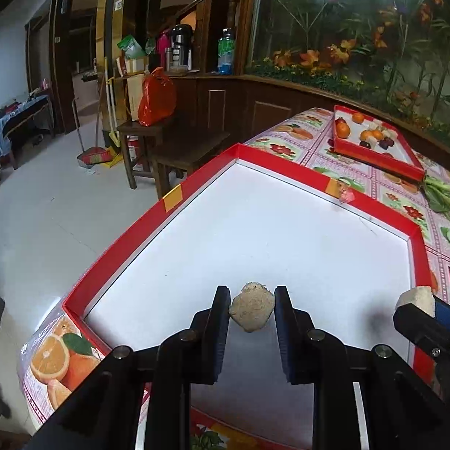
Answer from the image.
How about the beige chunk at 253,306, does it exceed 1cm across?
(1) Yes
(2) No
(1)
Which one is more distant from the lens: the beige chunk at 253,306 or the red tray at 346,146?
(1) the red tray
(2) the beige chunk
(1)
